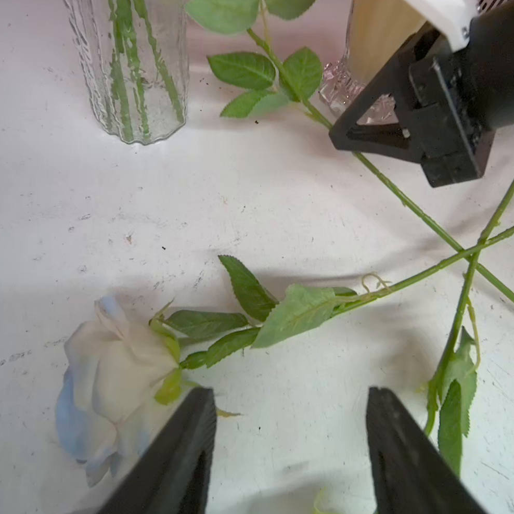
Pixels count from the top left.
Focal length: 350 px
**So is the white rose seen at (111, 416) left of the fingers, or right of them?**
Left.

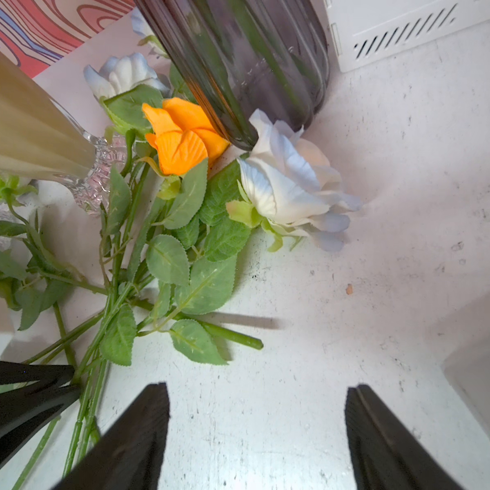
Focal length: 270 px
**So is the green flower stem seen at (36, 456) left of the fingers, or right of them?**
Left.

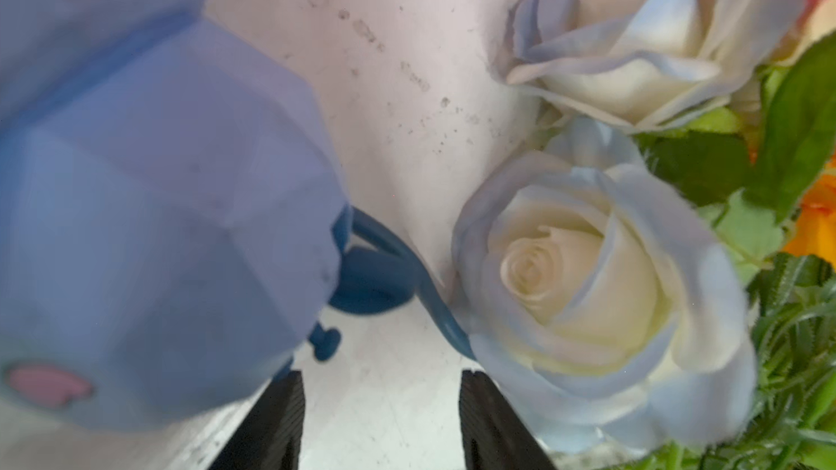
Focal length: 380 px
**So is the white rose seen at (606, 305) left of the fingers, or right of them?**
Right.

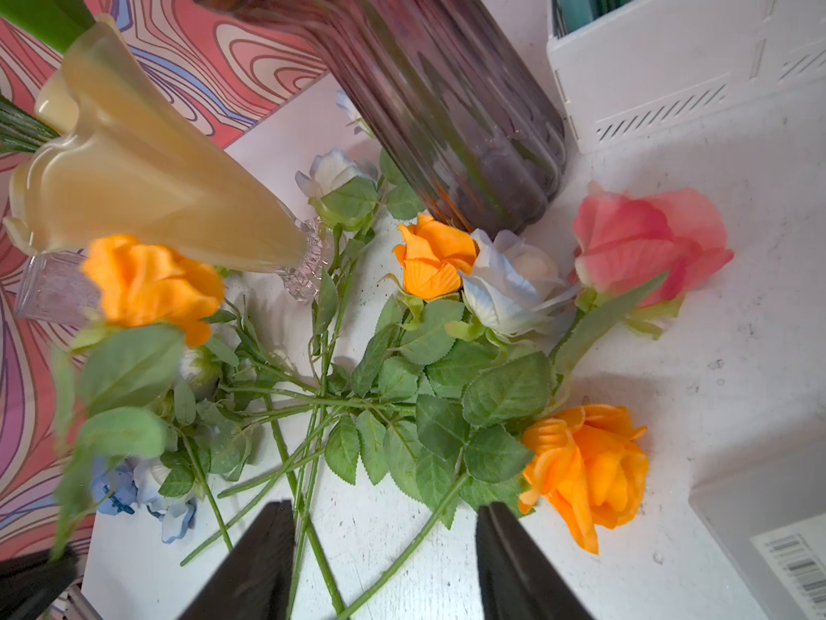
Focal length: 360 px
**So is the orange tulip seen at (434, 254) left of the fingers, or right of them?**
Right.

